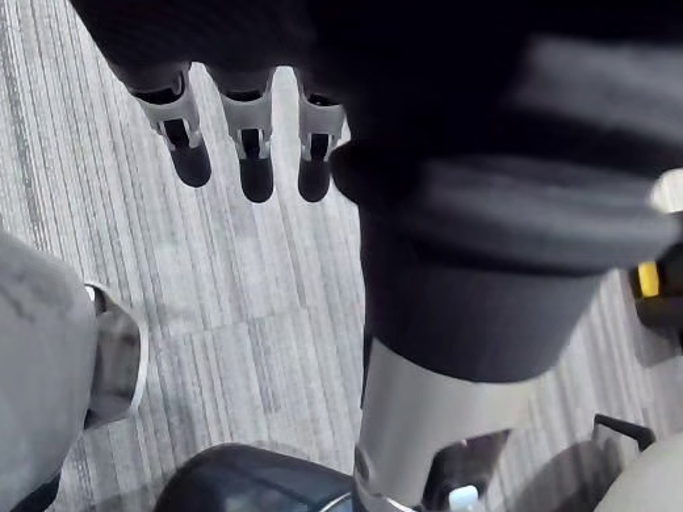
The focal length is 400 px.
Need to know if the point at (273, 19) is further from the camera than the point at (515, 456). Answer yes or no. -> No.
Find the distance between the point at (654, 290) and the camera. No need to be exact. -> Approx. 1.14 metres.
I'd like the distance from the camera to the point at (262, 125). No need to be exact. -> Approx. 0.14 metres.
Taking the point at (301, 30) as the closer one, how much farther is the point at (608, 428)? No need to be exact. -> Approx. 0.87 metres.
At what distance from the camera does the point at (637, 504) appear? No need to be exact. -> Approx. 0.58 metres.
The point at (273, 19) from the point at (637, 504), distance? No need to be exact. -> Approx. 0.79 metres.
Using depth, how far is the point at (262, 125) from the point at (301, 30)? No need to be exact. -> Approx. 0.09 metres.
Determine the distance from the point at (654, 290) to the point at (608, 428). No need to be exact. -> Approx. 0.45 metres.
